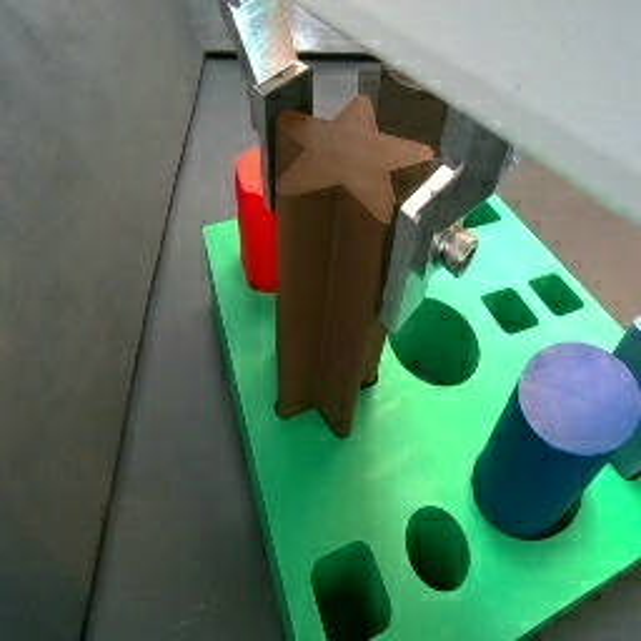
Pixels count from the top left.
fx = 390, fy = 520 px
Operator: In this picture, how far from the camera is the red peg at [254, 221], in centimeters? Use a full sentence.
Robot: The red peg at [254, 221] appears at a camera distance of 21.4 centimetres.
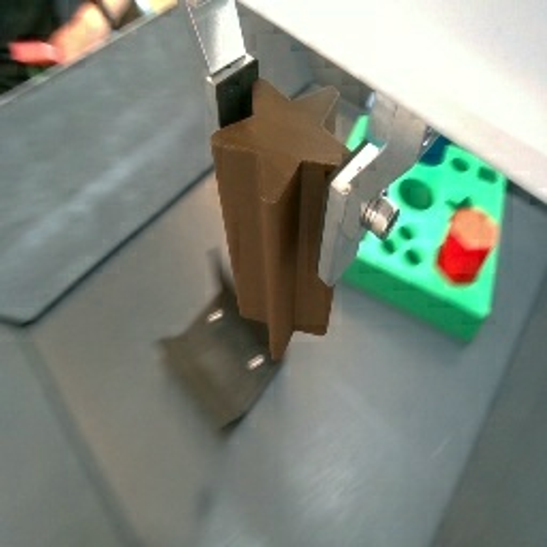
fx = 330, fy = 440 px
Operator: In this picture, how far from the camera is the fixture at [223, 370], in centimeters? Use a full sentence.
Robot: The fixture at [223, 370] appears at a camera distance of 41.7 centimetres.
